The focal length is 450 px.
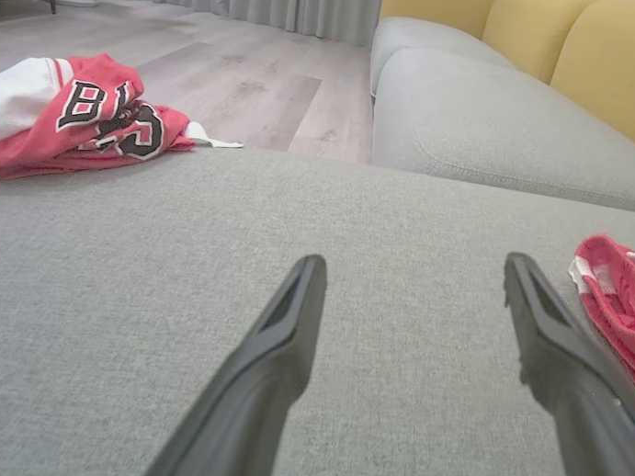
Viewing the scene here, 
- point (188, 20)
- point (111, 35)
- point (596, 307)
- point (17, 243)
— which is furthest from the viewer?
point (188, 20)

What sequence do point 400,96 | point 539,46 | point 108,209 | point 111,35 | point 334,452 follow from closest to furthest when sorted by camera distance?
point 334,452
point 108,209
point 400,96
point 539,46
point 111,35

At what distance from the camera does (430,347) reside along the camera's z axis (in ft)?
0.795

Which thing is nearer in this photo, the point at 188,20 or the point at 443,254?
the point at 443,254

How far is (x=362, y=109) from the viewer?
79.31 inches

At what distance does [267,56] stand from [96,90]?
2.427m

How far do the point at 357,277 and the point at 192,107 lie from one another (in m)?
1.580

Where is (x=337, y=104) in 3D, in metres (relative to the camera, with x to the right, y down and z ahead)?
(0.095, -0.602, 2.033)

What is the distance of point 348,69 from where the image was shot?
2702mm

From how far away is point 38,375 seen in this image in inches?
8.69

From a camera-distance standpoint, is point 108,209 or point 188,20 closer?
point 108,209

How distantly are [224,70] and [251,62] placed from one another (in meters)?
0.274

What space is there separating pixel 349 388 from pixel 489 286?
0.128 m

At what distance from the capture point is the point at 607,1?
1.267 m

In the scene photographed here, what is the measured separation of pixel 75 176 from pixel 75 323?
0.172 metres

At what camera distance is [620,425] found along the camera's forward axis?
0.057 metres

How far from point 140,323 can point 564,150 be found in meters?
0.689

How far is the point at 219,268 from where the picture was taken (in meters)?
0.287

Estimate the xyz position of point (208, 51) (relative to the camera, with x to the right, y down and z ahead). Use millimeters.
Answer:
(-561, -981, 2499)

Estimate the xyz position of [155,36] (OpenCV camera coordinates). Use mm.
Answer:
(-858, -1095, 2615)

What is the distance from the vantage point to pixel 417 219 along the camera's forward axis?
14.23 inches

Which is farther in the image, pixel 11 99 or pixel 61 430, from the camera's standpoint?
pixel 11 99

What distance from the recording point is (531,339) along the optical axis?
7.9 centimetres
